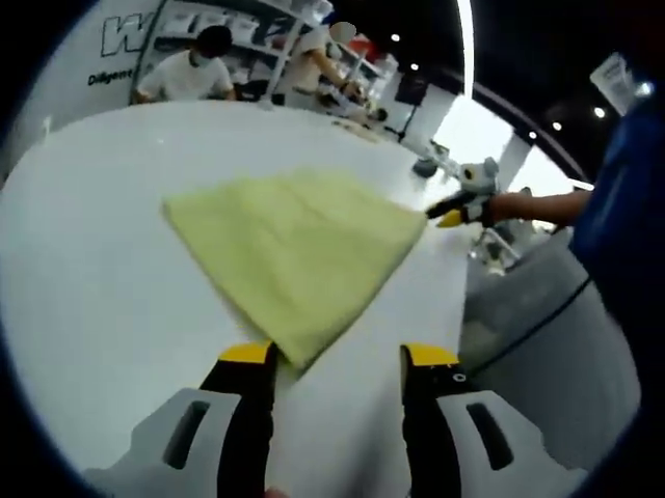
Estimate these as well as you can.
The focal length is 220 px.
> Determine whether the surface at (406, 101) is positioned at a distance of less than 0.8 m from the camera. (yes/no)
No
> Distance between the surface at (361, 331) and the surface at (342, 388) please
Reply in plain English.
distance from the surface at (361, 331) to the surface at (342, 388) is roughly 0.055 m
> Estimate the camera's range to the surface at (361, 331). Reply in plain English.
The camera sees the surface at (361, 331) at a depth of 0.175 m.
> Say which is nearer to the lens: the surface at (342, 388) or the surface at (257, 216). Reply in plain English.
In the depth comparison of the surface at (342, 388) and the surface at (257, 216), the closer one is the surface at (342, 388).
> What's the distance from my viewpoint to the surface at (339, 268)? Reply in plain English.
In this image, the depth of the surface at (339, 268) is roughly 0.225 m.
